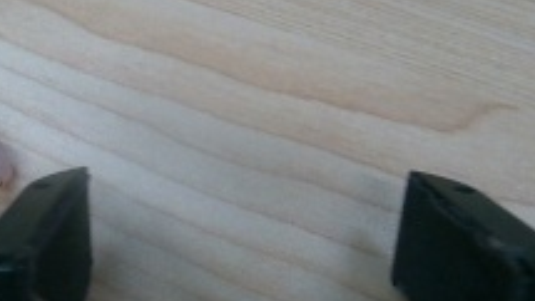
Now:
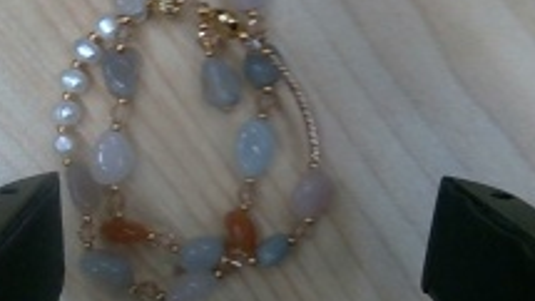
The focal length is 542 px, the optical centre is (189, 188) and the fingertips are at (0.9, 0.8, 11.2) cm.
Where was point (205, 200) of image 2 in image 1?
out of view
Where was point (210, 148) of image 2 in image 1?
out of view
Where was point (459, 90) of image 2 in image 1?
[103, 41]
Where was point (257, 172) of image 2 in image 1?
out of view
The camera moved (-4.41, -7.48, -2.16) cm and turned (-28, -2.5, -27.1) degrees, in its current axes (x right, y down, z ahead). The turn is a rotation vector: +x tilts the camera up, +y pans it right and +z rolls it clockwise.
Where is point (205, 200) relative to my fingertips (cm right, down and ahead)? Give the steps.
In image 1: out of view, so can't triangulate
Estimated depth ≈ 11.9 cm
Right of the camera = (x − centre x) × depth / focal length = (205 − 189) × 11.9 / 542 = 0.4 cm
Down from the camera = (y − centre y) × depth / focal length = (200 − 188) × 11.9 / 542 = 0.3 cm
Offset = (right, down, depth) − fingertips = (0.4, 0.3, 11.9) − (0.9, 0.8, 11.2) = (-0.5, -0.5, 0.7) cm
Between the fingers? maybe
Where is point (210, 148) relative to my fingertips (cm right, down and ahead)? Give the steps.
In image 1: out of view, so can't triangulate
Estimated depth ≈ 11.9 cm
Right of the camera = (x − centre x) × depth / focal length = (210 − 189) × 11.9 / 542 = 0.5 cm
Down from the camera = (y − centre y) × depth / focal length = (148 − 188) × 11.9 / 542 = -0.9 cm
Offset = (right, down, depth) − fingertips = (0.5, -0.9, 11.9) − (0.9, 0.8, 11.2) = (-0.4, -1.7, 0.7) cm
Between the fingers? maybe
